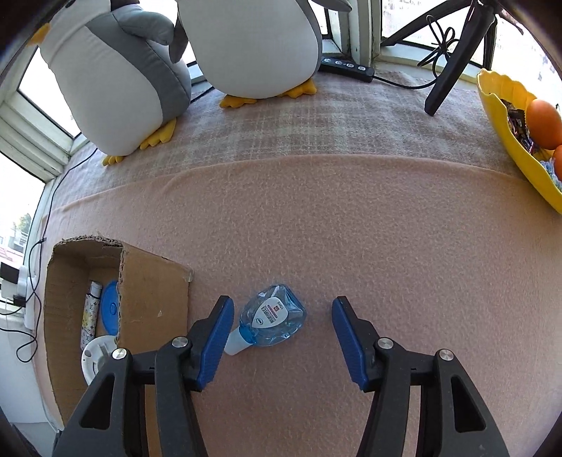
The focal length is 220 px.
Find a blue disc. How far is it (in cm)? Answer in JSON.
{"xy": [110, 297], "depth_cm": 13.4}
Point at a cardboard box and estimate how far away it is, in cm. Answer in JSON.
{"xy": [153, 286], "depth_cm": 10.2}
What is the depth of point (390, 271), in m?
0.121
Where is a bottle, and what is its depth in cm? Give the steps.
Location: (274, 315)
Endpoints: (245, 305), (276, 344)
Size in pixels = √((276 − 245)² + (344 − 305)²) = 50 px
Physical size ≈ 2.8 cm
Distance = focal length × physical size / size in pixels = 220 × 2.8 / 50 = 12.3 cm
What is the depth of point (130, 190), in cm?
19.7
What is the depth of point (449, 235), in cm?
11.7
